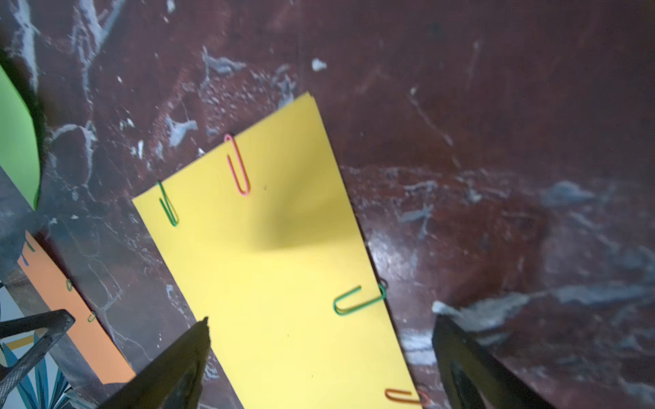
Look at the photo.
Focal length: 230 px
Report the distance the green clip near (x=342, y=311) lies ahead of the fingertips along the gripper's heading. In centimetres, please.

Something like 1.7 cm.

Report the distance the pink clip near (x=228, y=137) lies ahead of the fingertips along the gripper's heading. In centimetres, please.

Something like 4.8 cm.

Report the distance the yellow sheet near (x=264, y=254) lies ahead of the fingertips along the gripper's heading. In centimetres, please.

Something like 3.6 cm.

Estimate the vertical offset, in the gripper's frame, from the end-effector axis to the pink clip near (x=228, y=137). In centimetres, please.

Go 6.5 cm up.

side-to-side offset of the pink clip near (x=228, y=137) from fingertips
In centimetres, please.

4.5 cm to the left.

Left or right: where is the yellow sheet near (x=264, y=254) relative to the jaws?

Looks like left.

